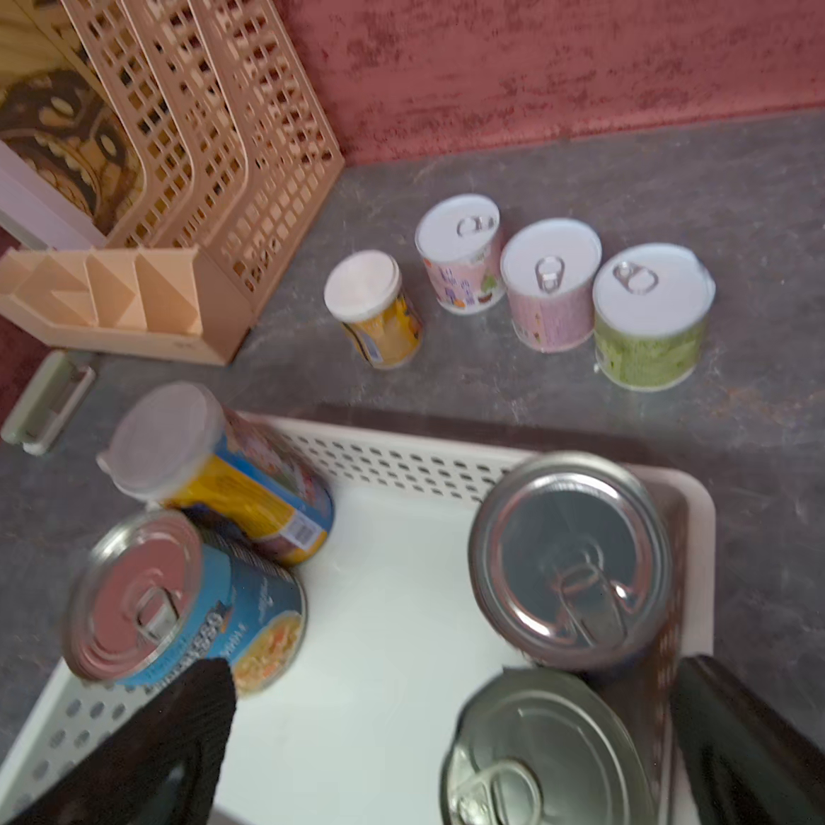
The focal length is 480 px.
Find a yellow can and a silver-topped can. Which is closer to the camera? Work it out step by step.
Yellow can: at (191, 458), depth ≈ 25.1 cm
Silver-topped can: at (568, 552), depth ≈ 20.5 cm
Comparison: 20.5 < 25.1
Closer to the camera: silver-topped can
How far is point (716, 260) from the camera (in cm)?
39.1
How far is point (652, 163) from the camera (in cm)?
46.8
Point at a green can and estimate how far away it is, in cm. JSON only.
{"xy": [653, 287], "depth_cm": 32.2}
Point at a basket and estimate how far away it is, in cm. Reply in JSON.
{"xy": [247, 95], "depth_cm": 49.7}
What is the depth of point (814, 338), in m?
0.334
